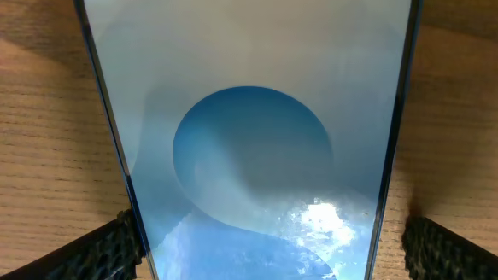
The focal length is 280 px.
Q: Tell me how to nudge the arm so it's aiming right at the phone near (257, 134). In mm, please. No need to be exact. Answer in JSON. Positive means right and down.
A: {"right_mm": -4, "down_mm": -40}
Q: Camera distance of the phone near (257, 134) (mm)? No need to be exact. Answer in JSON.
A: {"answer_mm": 73}
